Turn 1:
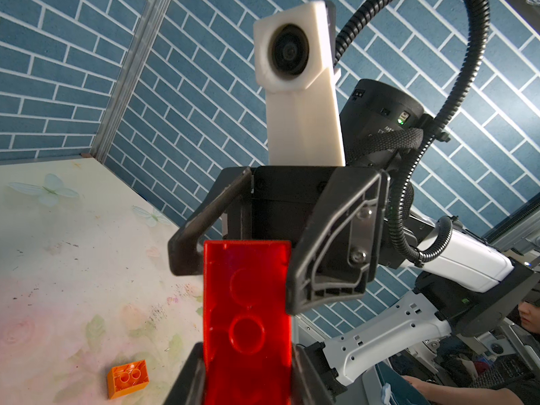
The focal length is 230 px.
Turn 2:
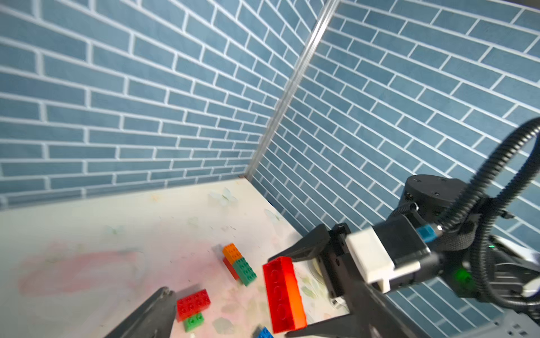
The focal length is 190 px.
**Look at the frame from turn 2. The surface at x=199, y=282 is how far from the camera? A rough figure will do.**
449 mm.

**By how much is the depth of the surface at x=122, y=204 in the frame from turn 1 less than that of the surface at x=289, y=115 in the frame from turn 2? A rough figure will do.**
256 mm.

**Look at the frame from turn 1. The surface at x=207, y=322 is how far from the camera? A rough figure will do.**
73 mm.

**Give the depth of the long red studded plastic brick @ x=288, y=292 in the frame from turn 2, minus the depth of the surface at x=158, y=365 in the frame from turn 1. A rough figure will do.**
-161 mm.

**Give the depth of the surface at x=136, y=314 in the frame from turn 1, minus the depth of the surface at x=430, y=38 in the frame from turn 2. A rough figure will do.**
-156 mm.

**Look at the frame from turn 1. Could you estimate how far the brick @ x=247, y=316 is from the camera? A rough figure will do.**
75 mm.

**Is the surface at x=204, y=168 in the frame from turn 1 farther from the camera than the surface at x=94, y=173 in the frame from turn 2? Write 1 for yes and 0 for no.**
1

